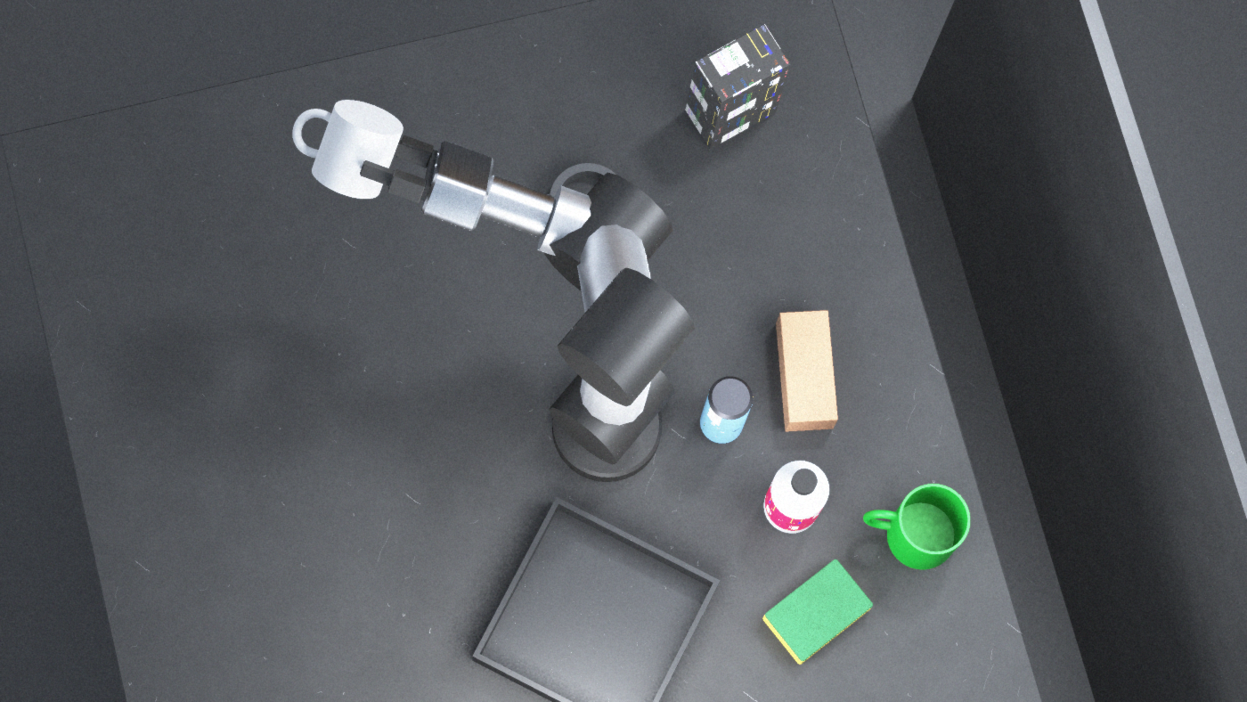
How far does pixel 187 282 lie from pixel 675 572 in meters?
0.698

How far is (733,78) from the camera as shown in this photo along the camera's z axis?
3.403 m

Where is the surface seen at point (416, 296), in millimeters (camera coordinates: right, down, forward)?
(-256, -68, 3495)

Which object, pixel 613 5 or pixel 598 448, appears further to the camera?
pixel 613 5

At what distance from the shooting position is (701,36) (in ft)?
11.815

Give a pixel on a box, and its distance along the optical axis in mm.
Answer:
(737,85), 3400 mm

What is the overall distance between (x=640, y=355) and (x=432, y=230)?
1.984ft

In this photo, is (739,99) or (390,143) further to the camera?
(739,99)

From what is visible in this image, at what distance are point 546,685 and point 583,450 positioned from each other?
0.286 metres

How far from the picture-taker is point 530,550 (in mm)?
3384

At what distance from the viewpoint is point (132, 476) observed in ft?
11.220

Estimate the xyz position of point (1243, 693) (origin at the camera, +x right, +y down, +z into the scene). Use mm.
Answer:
(756, 418, 3451)

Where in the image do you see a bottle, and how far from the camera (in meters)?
[796, 496], 3.326 meters

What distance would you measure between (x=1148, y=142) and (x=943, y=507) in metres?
1.176

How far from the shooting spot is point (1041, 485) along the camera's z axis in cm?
418.2

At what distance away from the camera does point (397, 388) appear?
3464mm

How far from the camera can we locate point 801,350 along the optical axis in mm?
3450

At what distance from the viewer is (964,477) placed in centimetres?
347.2

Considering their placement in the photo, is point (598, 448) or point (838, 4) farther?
point (838, 4)
